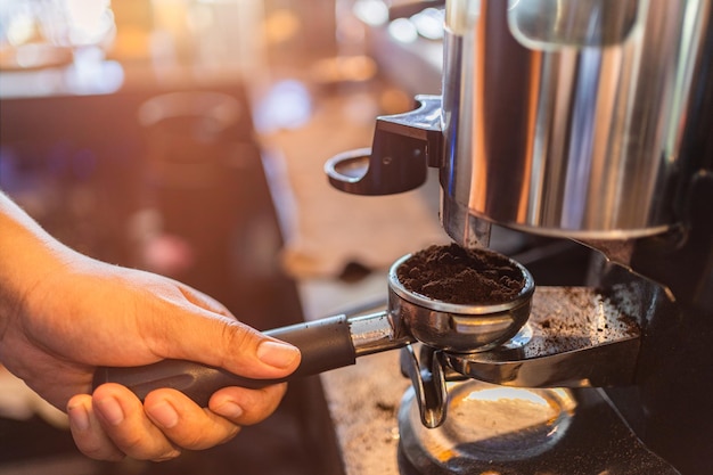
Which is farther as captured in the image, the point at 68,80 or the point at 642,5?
the point at 68,80

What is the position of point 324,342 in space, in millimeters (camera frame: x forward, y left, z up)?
(472, 24, -76)

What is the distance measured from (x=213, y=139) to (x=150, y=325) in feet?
4.32

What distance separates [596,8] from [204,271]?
1.25 metres

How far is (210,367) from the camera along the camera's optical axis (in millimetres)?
484

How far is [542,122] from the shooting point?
1.11ft

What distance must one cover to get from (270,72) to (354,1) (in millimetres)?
371

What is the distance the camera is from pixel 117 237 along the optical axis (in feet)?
5.37

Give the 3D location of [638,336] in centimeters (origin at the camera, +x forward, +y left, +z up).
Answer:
(47, -21, -7)

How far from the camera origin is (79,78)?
6.80ft

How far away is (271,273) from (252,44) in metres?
1.45

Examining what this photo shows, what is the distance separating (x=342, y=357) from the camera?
47 cm

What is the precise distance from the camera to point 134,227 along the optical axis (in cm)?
168

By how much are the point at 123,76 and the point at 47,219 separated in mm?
614

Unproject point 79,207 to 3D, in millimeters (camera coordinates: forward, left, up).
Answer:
(1747, 747, 80)

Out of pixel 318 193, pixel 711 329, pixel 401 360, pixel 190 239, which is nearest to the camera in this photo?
pixel 711 329

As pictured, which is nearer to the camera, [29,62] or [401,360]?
[401,360]

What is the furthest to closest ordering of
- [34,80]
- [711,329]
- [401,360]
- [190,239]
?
[34,80]
[190,239]
[401,360]
[711,329]

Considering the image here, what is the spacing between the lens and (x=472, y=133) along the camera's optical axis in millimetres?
373

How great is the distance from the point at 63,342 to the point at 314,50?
6.23 ft

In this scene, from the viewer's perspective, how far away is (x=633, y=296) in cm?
48

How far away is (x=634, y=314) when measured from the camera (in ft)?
1.58
